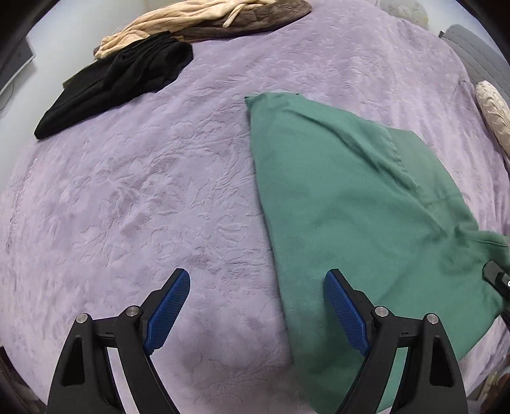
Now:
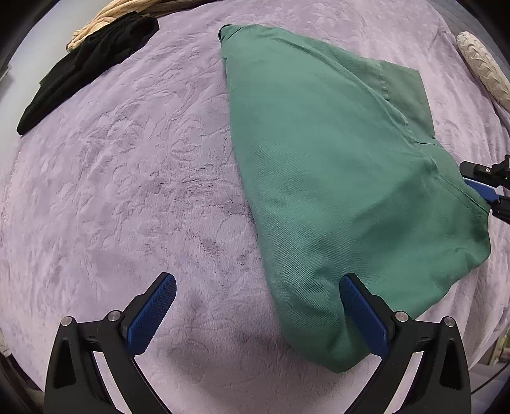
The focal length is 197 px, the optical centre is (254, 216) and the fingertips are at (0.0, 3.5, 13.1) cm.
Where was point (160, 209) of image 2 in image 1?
[207, 285]
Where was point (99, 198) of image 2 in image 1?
[135, 258]
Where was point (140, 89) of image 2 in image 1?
[178, 138]
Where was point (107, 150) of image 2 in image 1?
[143, 206]
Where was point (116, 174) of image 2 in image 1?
[155, 237]
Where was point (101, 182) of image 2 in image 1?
[137, 241]
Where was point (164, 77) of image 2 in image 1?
[205, 130]
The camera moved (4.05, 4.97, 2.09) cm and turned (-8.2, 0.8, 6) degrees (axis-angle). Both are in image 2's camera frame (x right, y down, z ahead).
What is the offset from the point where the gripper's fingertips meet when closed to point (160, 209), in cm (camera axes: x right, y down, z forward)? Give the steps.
Match in image 1: (207, 285)
Lens distortion: too large to triangulate
Depth ≈ 15.6 cm
Right of the camera ≈ -8.1 cm
Down from the camera ≈ -0.6 cm
Offset = (right, down, depth) − fingertips = (-8.1, -0.6, 15.6) − (0.0, 3.5, 13.1) = (-8.1, -4.1, 2.5) cm
Would closing now pinch that exact spot? no
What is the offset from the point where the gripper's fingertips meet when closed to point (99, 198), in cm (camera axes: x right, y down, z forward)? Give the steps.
Match in image 1: (135, 258)
Lens distortion: too large to triangulate
Depth ≈ 15.6 cm
Right of the camera ≈ -16.1 cm
Down from the camera ≈ -1.9 cm
Offset = (right, down, depth) − fingertips = (-16.1, -1.9, 15.6) − (0.0, 3.5, 13.1) = (-16.1, -5.4, 2.5) cm
Would closing now pinch that exact spot? no
